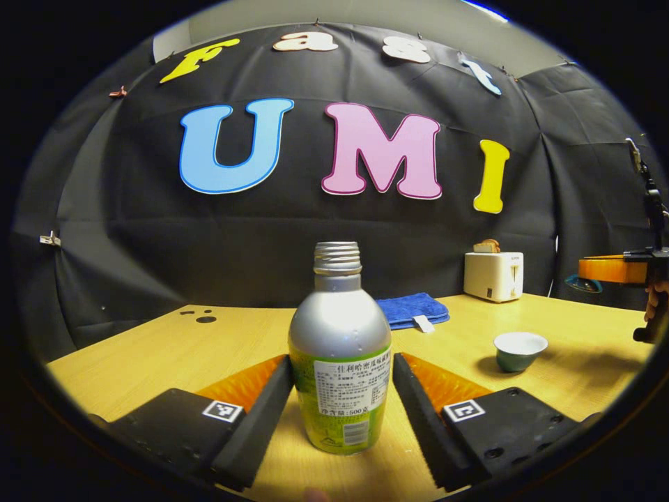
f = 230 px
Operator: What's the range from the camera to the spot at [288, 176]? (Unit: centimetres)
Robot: 54.6 centimetres
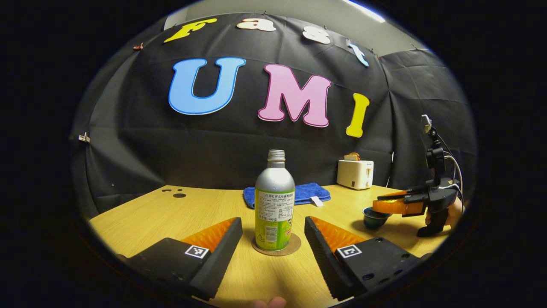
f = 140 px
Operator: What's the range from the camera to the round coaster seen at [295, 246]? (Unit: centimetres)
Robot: 19.9 centimetres
